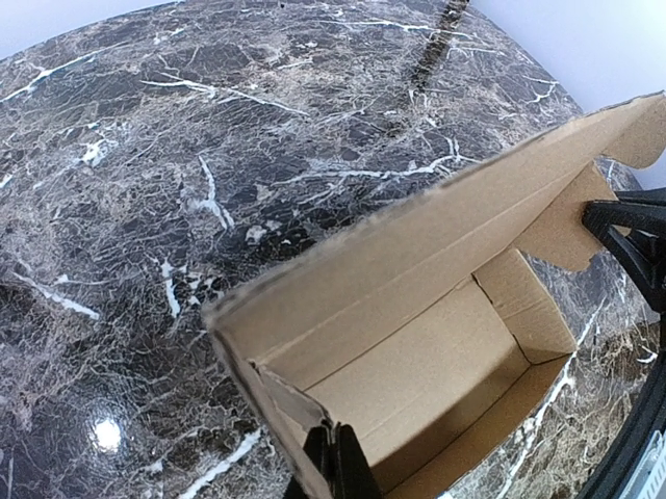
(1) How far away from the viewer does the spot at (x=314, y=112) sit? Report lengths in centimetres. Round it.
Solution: The spot at (x=314, y=112) sits about 31 cm away.
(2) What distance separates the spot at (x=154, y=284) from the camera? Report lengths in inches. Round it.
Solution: 9 in, roughly.
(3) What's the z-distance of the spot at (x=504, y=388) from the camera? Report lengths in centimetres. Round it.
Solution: The depth is 23 cm.
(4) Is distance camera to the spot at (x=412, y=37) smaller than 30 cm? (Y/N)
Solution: N.
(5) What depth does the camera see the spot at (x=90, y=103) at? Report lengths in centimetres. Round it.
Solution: Approximately 27 cm.
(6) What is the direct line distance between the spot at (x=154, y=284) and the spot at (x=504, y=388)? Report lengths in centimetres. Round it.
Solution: Somewhere around 26 cm.
